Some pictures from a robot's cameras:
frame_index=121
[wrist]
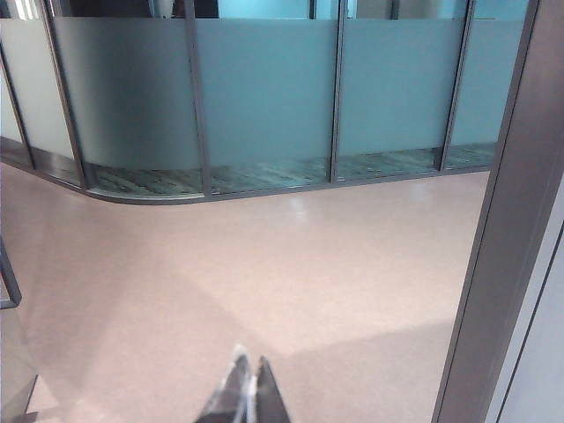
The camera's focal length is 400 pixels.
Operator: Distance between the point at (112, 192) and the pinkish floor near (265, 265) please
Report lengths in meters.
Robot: 1.37
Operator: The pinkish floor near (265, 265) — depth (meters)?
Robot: 2.10
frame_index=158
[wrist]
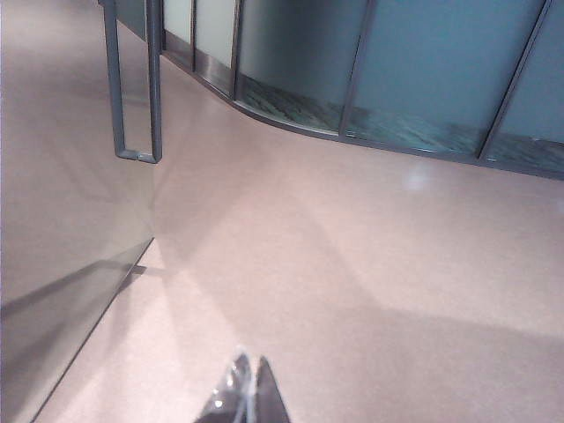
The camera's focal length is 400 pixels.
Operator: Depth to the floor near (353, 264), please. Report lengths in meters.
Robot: 1.60
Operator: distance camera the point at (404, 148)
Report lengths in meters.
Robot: 2.72
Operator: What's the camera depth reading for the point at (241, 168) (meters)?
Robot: 2.17
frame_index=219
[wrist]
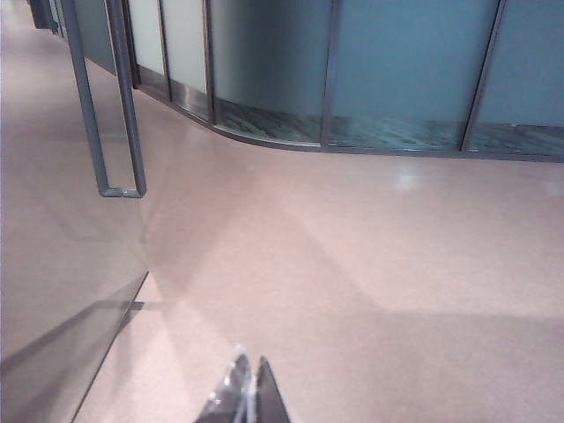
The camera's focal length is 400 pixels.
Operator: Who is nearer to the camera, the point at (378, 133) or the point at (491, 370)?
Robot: point at (491, 370)
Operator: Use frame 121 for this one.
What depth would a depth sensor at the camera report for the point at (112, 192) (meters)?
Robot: 2.79
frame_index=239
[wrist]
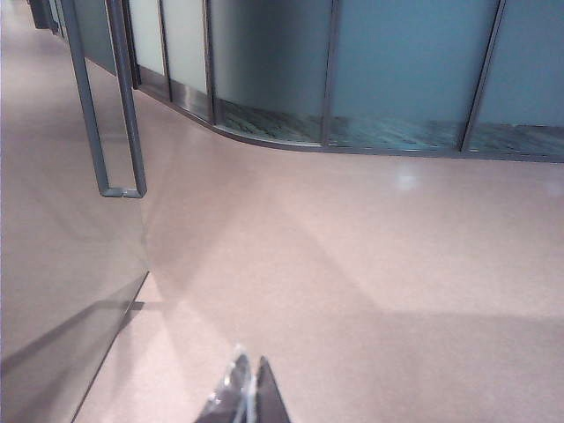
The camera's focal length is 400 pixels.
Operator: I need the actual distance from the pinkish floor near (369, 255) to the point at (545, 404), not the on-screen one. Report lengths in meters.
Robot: 0.79
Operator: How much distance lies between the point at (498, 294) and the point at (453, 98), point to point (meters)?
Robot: 1.47
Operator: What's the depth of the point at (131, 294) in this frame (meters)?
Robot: 1.45
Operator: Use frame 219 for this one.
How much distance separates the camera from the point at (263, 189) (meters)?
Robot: 2.21
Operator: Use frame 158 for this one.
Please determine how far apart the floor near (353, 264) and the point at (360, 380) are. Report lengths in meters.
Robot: 0.54
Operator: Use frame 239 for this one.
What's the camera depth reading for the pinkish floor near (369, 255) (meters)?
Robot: 1.71
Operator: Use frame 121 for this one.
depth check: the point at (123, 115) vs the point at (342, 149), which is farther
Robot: point at (342, 149)
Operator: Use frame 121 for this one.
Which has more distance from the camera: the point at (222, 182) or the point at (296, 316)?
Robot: point at (222, 182)
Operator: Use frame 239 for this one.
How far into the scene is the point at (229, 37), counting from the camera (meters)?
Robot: 2.55
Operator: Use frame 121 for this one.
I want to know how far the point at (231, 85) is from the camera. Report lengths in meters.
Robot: 2.54
